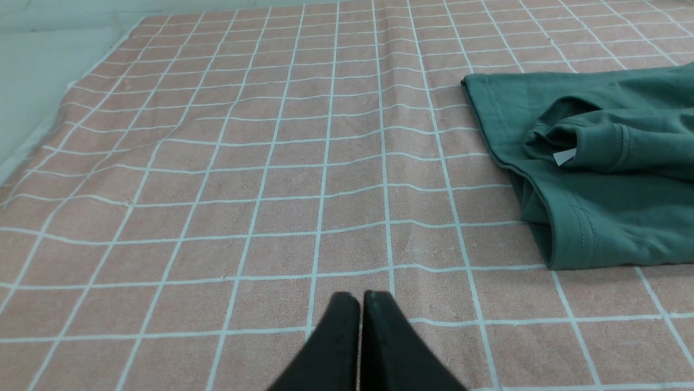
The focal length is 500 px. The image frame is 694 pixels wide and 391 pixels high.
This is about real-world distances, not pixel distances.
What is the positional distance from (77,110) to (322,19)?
326 mm

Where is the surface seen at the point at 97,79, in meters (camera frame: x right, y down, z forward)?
(-0.278, -0.129, 0.563)

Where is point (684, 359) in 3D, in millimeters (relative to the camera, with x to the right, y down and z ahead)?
(164, 80, 240)

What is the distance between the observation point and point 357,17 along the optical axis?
66.0cm

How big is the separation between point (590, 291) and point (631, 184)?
82 millimetres

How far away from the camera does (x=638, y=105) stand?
390mm

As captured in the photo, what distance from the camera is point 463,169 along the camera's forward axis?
377 mm

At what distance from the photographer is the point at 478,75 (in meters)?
0.469

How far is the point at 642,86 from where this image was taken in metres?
0.400

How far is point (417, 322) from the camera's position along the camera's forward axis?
0.875ft

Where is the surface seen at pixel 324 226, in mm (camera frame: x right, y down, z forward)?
(-15, 21, 339)

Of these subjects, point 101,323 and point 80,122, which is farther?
point 80,122

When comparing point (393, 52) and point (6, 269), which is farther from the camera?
point (393, 52)

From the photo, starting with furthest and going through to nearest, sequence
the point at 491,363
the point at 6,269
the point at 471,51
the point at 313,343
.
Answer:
the point at 471,51
the point at 6,269
the point at 491,363
the point at 313,343

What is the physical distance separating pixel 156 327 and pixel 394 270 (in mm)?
141

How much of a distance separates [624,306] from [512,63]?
316mm

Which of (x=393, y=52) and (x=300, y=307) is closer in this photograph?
(x=300, y=307)

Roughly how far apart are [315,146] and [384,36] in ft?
0.809

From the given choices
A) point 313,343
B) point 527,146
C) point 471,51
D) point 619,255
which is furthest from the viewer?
point 471,51

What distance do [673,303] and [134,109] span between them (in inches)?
18.80

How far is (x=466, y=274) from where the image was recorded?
0.294m

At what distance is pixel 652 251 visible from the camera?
276 millimetres

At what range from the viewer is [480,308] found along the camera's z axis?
0.275m
